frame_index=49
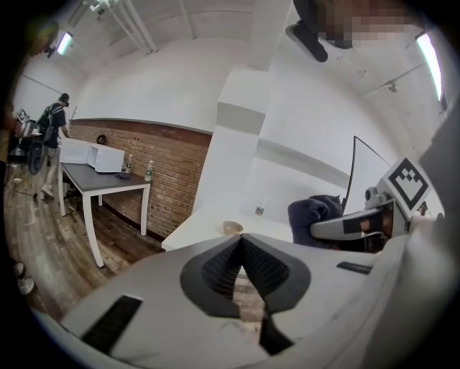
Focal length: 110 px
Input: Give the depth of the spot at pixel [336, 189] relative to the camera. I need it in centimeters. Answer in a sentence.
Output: The picture puts the spot at pixel [336, 189] at a depth of 106.9cm.
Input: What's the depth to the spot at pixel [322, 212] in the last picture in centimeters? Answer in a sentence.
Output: From the lens, the spot at pixel [322, 212] in the last picture is about 12.9cm away.
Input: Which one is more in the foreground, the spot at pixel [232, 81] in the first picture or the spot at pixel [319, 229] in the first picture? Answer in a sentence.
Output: Between the spot at pixel [319, 229] in the first picture and the spot at pixel [232, 81] in the first picture, the nearer to the camera turns out to be the spot at pixel [319, 229] in the first picture.
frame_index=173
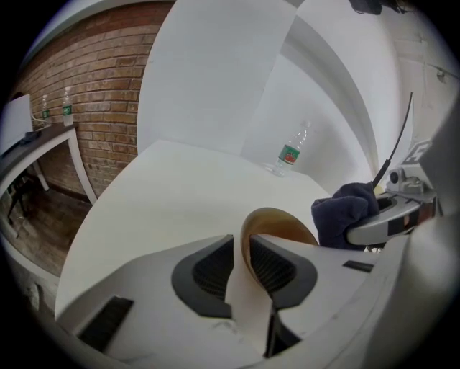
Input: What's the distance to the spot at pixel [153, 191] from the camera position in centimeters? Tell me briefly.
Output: The scene depth at the spot at pixel [153, 191] is 16.2cm.
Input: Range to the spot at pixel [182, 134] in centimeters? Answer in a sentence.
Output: Seen from the camera, the spot at pixel [182, 134] lies at a depth of 33.8cm.
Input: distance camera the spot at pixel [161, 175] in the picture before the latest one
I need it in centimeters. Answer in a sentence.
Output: From where the picture was taken, the spot at pixel [161, 175] in the picture before the latest one is about 107.3cm away.
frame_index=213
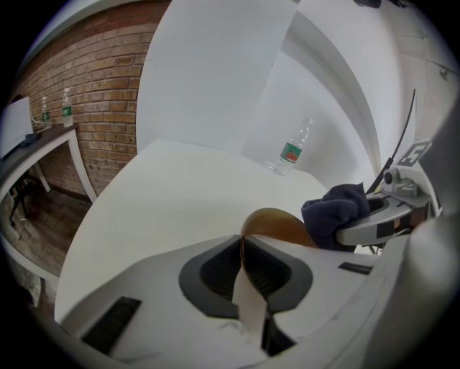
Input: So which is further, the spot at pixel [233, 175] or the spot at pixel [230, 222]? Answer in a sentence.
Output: Of the pair the spot at pixel [233, 175] and the spot at pixel [230, 222], the one farther out is the spot at pixel [233, 175].
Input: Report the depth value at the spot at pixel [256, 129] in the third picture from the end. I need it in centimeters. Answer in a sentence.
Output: The camera is separated from the spot at pixel [256, 129] in the third picture from the end by 85.5cm.
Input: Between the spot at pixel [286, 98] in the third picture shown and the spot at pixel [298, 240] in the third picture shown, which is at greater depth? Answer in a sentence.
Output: In terms of distance to the camera, between the spot at pixel [286, 98] in the third picture shown and the spot at pixel [298, 240] in the third picture shown the larger belongs to the spot at pixel [286, 98] in the third picture shown.
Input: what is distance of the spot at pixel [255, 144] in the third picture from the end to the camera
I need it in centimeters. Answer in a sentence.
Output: The estimated depth of the spot at pixel [255, 144] in the third picture from the end from the camera is 88.2cm.
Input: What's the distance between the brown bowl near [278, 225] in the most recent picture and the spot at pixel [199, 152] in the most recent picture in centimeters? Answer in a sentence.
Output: The estimated distance from the spot at pixel [199, 152] in the most recent picture to the brown bowl near [278, 225] in the most recent picture is 30.2cm.
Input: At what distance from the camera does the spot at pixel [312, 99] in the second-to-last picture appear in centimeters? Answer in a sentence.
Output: The spot at pixel [312, 99] in the second-to-last picture has a depth from the camera of 46.9cm.
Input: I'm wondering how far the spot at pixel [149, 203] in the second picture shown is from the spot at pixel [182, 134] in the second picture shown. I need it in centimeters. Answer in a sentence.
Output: Going straight from the spot at pixel [182, 134] in the second picture shown to the spot at pixel [149, 203] in the second picture shown covers 28.7cm.
